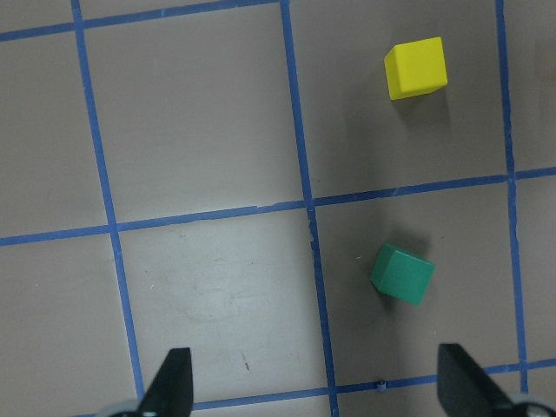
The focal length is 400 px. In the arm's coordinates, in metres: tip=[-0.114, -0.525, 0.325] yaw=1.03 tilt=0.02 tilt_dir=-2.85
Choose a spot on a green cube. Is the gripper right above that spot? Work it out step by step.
Green cube: pixel (400, 275)
Going straight down, the gripper lands at: (294, 231)
Gap right in the image ≈ 0.117 m
Gap up in the image ≈ -0.044 m
Image right, in the arm's axes = (cos(yaw), sin(yaw)) = (cos(1.03), sin(1.03)) = (0.515, 0.857)
Image up, in the arm's axes = (-sin(yaw), cos(yaw)) = (-0.857, 0.515)
Move = gap right * image right + gap up * image up = 0.117 * (0.515, 0.857) + (-0.044) * (-0.857, 0.515) = (0.098, 0.078) m
New position = tip + move = (-0.114, -0.525) + (0.098, 0.078) = (-0.016, -0.447) m
Distance to move = sqrt(0.098^2 + 0.078^2) = 0.125 m
Lined up (within 0.02 m)? 0.125 >= 0.02, so no
